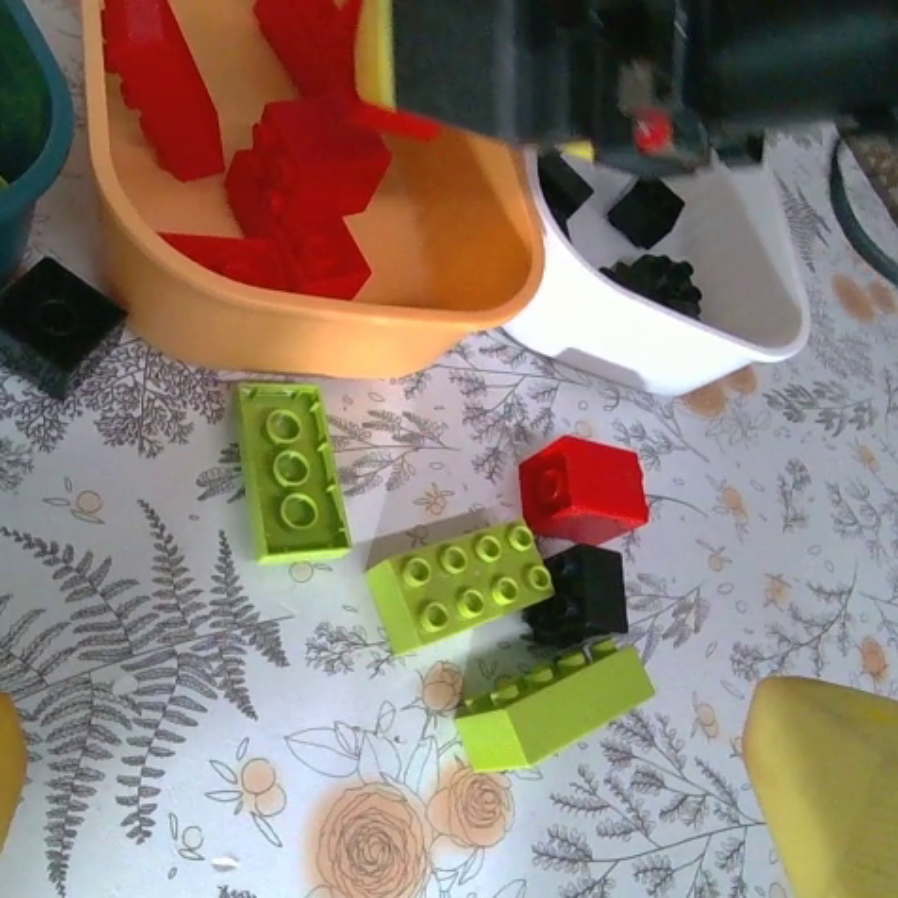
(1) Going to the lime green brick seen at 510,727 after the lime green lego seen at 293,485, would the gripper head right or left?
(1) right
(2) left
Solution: 1
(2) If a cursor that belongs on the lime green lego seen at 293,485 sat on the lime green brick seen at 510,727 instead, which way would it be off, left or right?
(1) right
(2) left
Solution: 1
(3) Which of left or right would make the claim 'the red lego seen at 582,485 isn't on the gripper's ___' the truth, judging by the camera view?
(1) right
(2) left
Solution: 2
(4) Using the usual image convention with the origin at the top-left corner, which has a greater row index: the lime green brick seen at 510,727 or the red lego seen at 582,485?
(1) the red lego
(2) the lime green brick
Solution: 2
